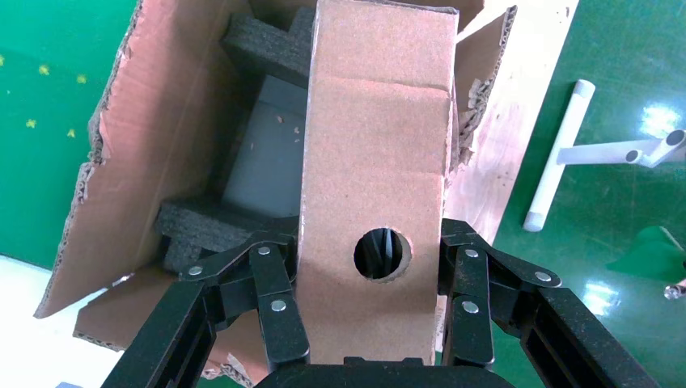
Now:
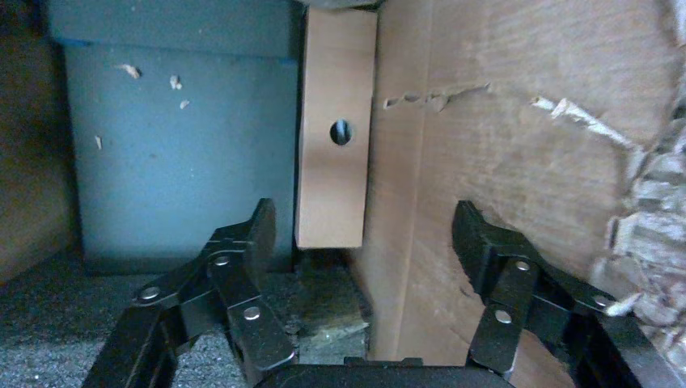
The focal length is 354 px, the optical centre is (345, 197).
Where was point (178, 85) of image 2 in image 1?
[297, 131]
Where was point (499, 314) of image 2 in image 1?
on the gripper
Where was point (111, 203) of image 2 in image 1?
[245, 175]
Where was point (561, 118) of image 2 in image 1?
[429, 178]
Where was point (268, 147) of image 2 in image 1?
hidden
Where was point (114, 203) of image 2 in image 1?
[246, 176]
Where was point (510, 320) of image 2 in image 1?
on the gripper
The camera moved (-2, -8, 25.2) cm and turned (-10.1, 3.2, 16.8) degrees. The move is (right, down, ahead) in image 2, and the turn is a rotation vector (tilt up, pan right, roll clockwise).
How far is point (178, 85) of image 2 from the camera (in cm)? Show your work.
Match in image 1: (297, 131)
Lens distortion: small
Corrected for the turn = (297, 131) rotated by (10.1, -3.2, -16.8) degrees = (247, 84)
Shift in x = 247 − 178 = 69 px
Pixels from centre = 247 − 345 = -98 px
Depth = (focal length × move right − pixels from centre × move ahead) ÷ shift = (354 × (-2) − (-98) × 25.2) ÷ 69 = (-708 − (-2469.6)) ÷ 69 = 1761.6 ÷ 69 = 25.5 cm
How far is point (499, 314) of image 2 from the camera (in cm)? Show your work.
Match in image 1: it moves with the camera, so can't triangulate
Estimated depth ≈ 8.7 cm
